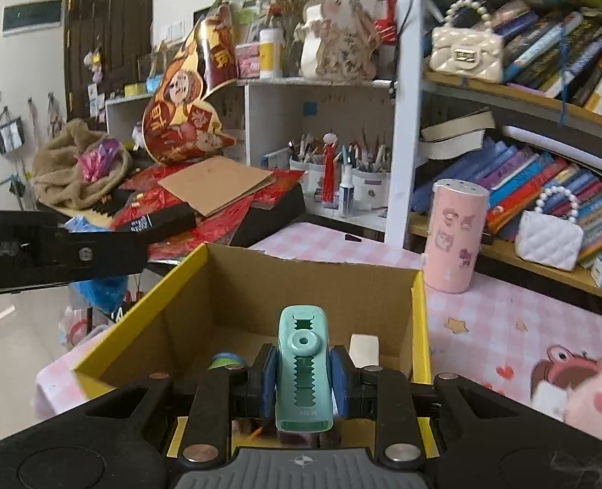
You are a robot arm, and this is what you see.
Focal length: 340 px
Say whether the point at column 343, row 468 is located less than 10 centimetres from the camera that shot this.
yes

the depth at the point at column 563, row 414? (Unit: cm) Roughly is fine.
around 24 centimetres

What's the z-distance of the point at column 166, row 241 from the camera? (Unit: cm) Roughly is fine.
around 61 centimetres

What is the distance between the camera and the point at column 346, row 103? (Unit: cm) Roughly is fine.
around 93 centimetres

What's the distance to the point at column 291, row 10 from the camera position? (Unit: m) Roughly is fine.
around 0.73 metres

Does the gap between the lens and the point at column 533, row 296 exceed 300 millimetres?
yes

